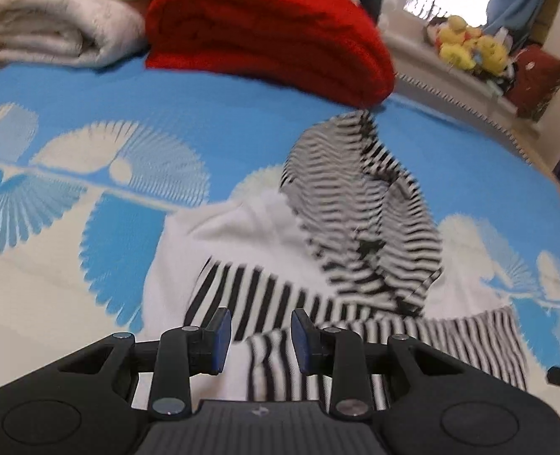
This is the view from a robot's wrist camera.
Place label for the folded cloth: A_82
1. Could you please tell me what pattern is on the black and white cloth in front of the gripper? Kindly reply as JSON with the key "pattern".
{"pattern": "stripes"}
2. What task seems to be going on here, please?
The gripper seems to be handling or folding a piece of cloth laid out on a bed.
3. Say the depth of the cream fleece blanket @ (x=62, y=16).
0.440 meters
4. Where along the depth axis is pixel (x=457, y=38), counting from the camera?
0.967 meters
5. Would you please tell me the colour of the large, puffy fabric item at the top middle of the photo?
Red
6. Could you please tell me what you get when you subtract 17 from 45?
28
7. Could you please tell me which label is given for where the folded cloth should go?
The folded cloth should go to the place labelled A_82.
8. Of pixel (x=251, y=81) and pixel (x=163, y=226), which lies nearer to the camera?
pixel (x=163, y=226)
